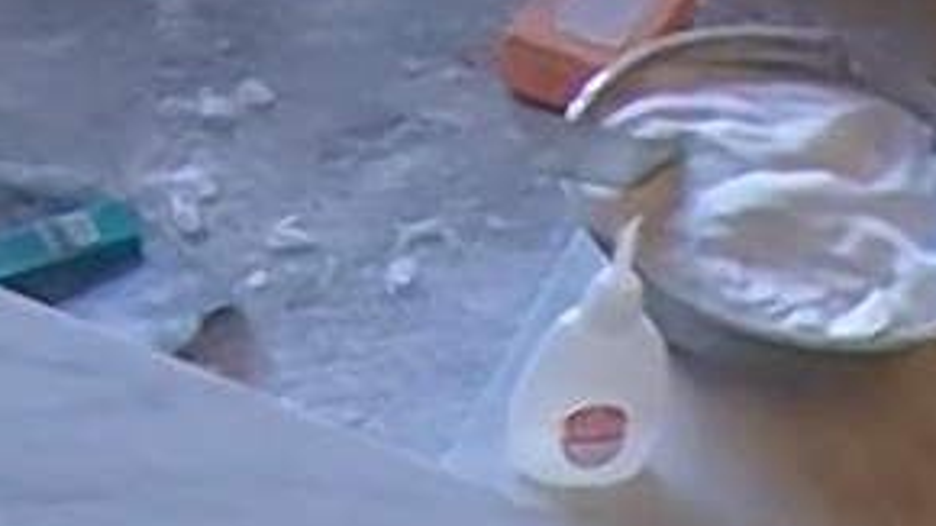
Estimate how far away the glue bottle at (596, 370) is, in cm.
52.5
